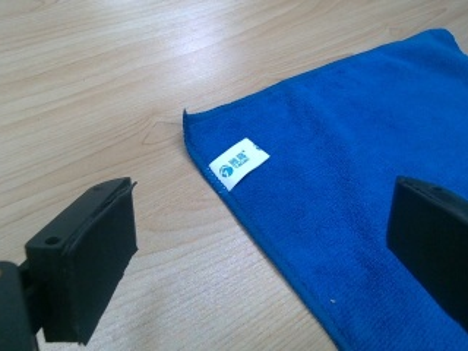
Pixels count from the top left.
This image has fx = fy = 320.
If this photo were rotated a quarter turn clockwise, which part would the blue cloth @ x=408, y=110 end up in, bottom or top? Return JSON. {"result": "bottom"}
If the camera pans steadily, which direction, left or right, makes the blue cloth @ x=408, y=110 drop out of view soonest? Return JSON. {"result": "left"}
